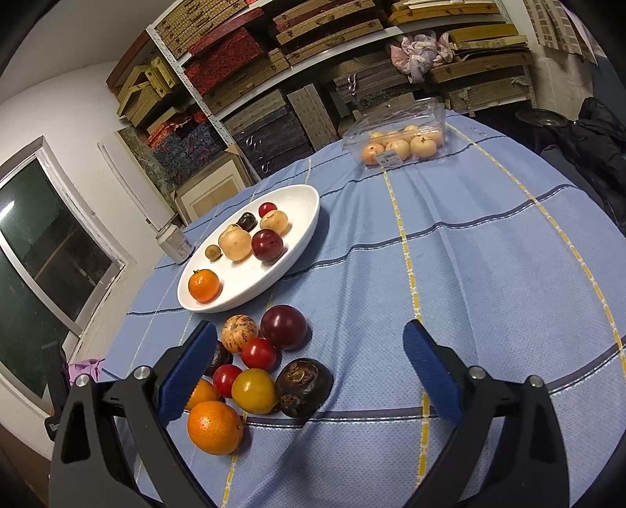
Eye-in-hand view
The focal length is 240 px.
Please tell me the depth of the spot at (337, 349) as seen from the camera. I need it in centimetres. 17.8 centimetres
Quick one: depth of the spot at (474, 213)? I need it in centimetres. 20.0 centimetres
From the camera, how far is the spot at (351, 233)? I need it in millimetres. 280 millimetres
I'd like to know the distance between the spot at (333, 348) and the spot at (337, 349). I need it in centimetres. 0.5 centimetres
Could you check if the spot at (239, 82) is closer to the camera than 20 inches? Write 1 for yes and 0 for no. 0
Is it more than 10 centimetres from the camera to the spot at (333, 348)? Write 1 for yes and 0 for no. 1
